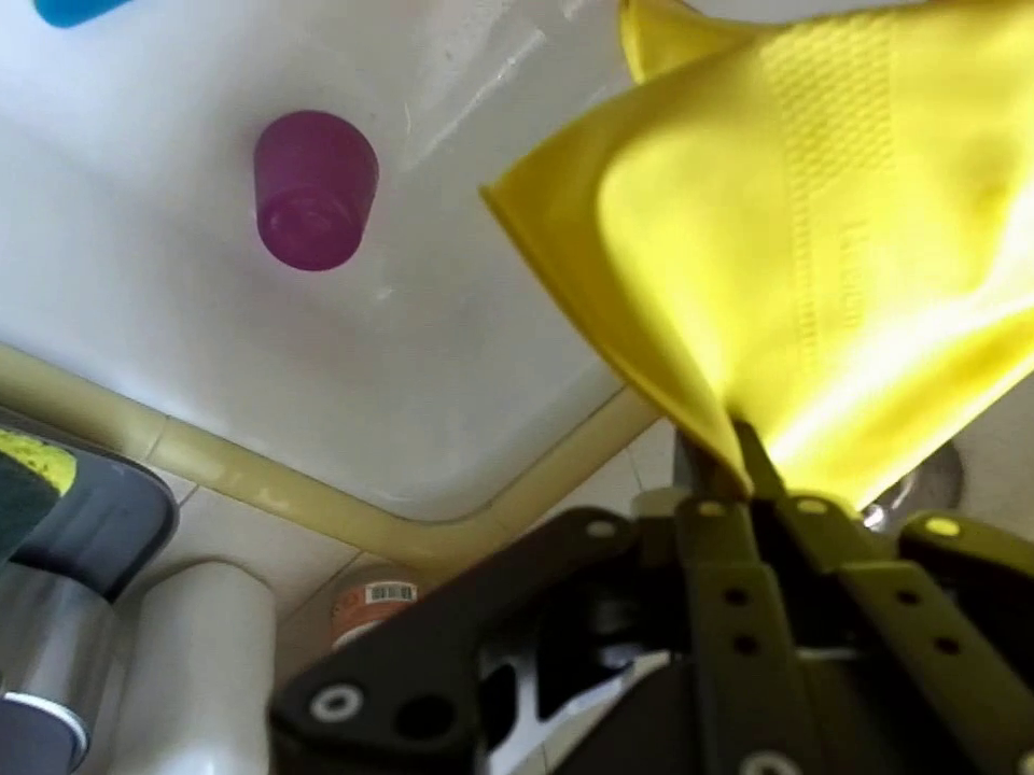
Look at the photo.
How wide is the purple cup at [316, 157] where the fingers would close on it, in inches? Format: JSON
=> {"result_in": 2.8}
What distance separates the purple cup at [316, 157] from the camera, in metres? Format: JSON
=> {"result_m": 0.465}
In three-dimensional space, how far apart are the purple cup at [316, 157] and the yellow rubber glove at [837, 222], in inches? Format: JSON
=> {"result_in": 15.1}
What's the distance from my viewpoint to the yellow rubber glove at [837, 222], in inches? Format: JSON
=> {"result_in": 6.2}
